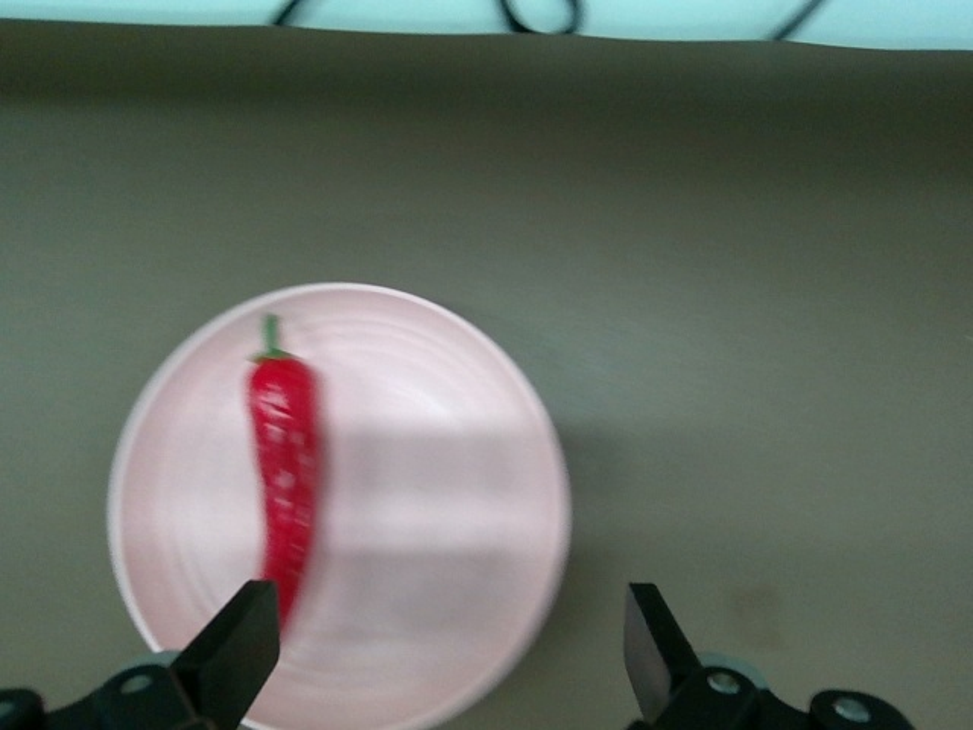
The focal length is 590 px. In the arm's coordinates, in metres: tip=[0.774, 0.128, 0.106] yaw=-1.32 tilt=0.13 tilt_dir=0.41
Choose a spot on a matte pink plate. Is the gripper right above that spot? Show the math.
Matte pink plate: at (455, 457)
Spot straight below the gripper: (475, 514)
Error right in the picture ~ -0.009 m
Error up in the picture ~ 0.027 m
Picture right, in the arm's axes = (cos(yaw), sin(yaw)) = (cos(-1.32), sin(-1.32)) = (0.248, -0.969)
Picture up, in the arm's axes = (-sin(yaw), cos(yaw)) = (0.969, 0.248)
Move = error right * picture right + error up * picture up = -0.009 * (0.248, -0.969) + 0.027 * (0.969, 0.248) = (0.024, 0.015) m
New position = tip + move = (0.774, 0.128) + (0.024, 0.015) = (0.798, 0.143) m
Length of the move = sqrt(0.024**2 + 0.015**2) = 0.028 m
Lined up (within 0.02 m)? 0.028 >= 0.02, so no
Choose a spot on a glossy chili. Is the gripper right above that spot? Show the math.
Glossy chili: at (285, 472)
Spot straight below the gripper: (475, 514)
Error right in the picture ~ -0.084 m
Error up in the picture ~ 0.023 m
Picture right, in the arm's axes = (cos(yaw), sin(yaw)) = (cos(-1.32), sin(-1.32)) = (0.248, -0.969)
Picture up, in the arm's axes = (-sin(yaw), cos(yaw)) = (0.969, 0.248)
Move = error right * picture right + error up * picture up = -0.084 * (0.248, -0.969) + 0.023 * (0.969, 0.248) = (0.001, 0.087) m
New position = tip + move = (0.774, 0.128) + (0.001, 0.087) = (0.775, 0.215) m
Length of the move = sqrt(0.001**2 + 0.087**2) = 0.087 m
Lined up (within 0.02 m)? 0.087 >= 0.02, so no
